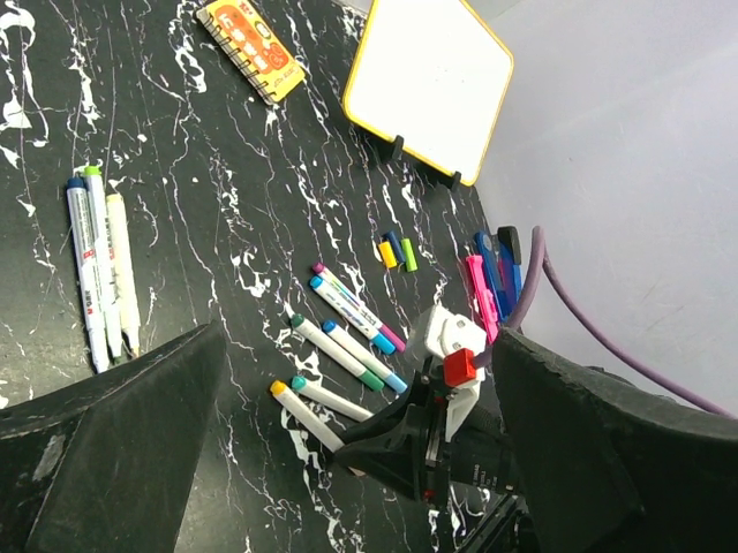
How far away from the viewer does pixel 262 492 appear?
13.16 inches

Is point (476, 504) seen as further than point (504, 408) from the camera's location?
Yes

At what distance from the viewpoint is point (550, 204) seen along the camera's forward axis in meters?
0.768

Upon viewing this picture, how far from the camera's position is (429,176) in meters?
0.683

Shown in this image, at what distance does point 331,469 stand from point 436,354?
0.589 ft

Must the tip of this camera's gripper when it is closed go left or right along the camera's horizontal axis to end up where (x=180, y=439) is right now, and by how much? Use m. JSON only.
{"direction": "left", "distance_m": 0.044}

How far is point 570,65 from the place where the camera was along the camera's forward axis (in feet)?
2.402

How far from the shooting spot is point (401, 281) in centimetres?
54.8

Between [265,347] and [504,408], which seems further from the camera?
[265,347]

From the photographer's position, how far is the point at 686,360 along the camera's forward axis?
667 millimetres

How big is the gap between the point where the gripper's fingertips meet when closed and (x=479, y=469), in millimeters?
215

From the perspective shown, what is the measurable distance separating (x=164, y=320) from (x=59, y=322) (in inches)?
2.54

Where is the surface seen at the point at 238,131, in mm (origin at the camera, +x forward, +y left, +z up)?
(419, 114, 137)

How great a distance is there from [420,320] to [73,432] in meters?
0.245

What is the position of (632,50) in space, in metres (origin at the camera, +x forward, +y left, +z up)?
(0.679, -0.413, 0.349)

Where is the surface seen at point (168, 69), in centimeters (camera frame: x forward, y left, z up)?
(38.1, 16.3, 17.9)

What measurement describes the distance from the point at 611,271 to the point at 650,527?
74.3 centimetres

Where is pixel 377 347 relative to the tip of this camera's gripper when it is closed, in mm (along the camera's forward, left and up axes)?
(331, -20, -53)

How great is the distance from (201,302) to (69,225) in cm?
10.0

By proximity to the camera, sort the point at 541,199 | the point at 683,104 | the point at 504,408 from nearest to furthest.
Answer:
the point at 504,408, the point at 683,104, the point at 541,199

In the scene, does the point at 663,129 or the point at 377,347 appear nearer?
the point at 377,347

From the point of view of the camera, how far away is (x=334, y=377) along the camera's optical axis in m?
0.423

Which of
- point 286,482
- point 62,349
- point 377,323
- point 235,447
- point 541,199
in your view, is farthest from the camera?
point 541,199

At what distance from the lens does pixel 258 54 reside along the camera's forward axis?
1.489ft

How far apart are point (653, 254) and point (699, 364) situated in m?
0.174

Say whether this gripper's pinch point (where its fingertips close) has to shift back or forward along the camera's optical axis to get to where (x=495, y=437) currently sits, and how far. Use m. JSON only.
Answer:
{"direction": "forward", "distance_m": 0.163}

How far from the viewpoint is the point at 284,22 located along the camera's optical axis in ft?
1.714
